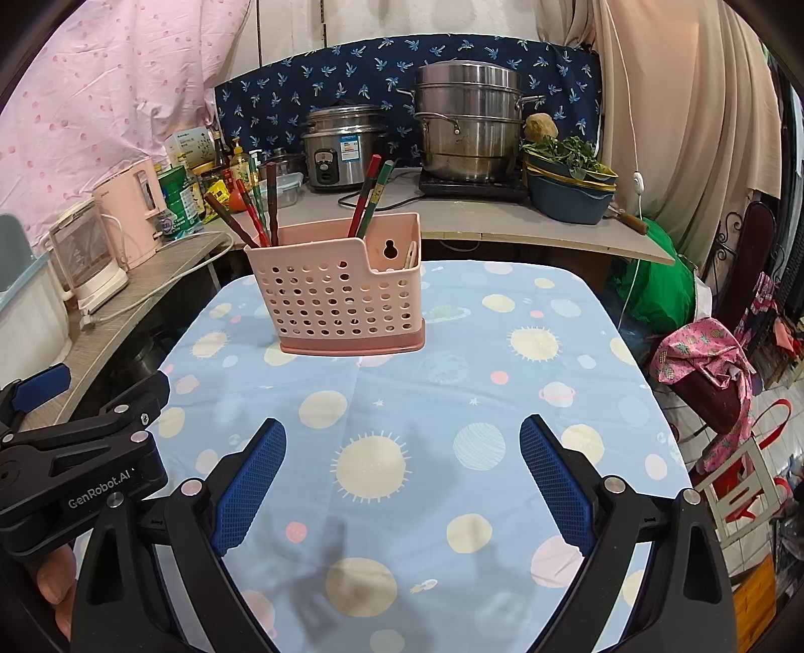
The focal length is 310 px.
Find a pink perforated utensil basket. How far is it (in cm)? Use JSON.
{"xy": [336, 296], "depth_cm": 32.0}
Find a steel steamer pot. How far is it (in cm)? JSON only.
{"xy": [467, 103], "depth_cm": 55.4}
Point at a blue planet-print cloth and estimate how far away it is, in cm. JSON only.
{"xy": [403, 527], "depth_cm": 21.4}
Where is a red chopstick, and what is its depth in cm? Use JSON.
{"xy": [372, 171], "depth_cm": 23.2}
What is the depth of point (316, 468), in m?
0.258
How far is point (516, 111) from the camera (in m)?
0.576
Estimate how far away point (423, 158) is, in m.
0.739
